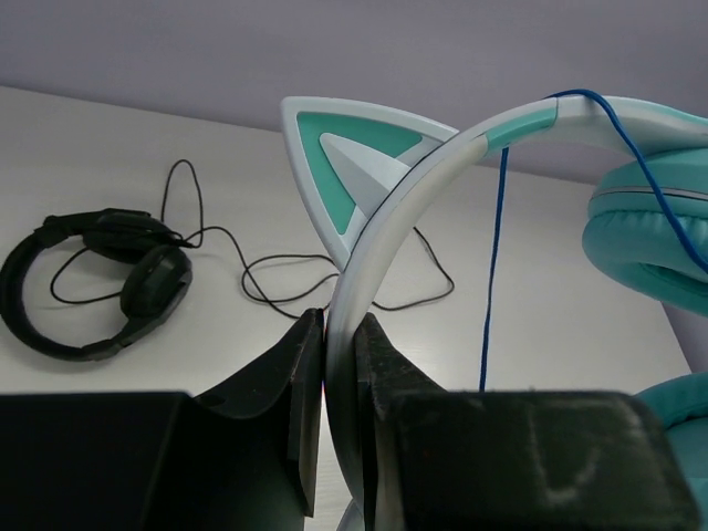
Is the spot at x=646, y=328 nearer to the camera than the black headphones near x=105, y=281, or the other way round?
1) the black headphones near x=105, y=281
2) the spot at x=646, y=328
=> 1
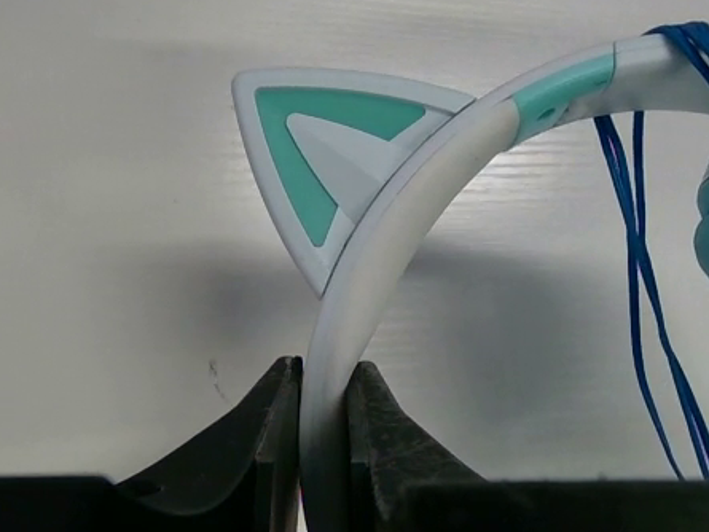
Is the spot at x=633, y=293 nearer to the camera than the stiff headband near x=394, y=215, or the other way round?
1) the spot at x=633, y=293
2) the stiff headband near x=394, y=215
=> 2
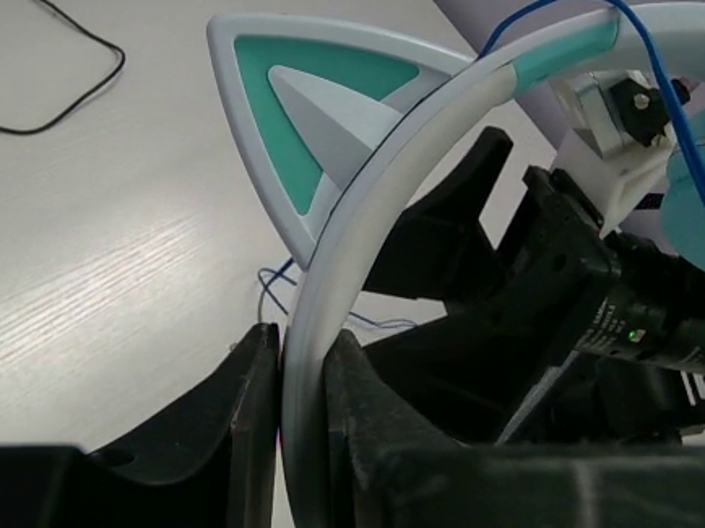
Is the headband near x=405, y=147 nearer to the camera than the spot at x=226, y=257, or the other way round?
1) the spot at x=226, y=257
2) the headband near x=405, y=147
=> 2
